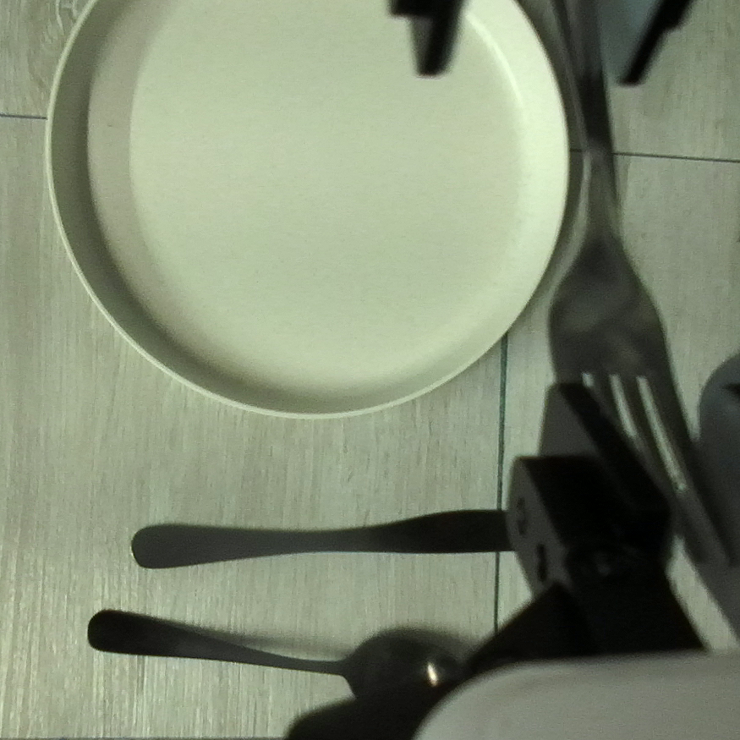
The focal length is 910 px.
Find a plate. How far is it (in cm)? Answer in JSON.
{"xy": [308, 198], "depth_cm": 45.8}
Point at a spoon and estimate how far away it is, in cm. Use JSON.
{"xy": [392, 660], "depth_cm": 46.2}
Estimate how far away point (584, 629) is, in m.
0.108
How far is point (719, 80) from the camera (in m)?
0.481
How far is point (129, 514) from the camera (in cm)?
45.4
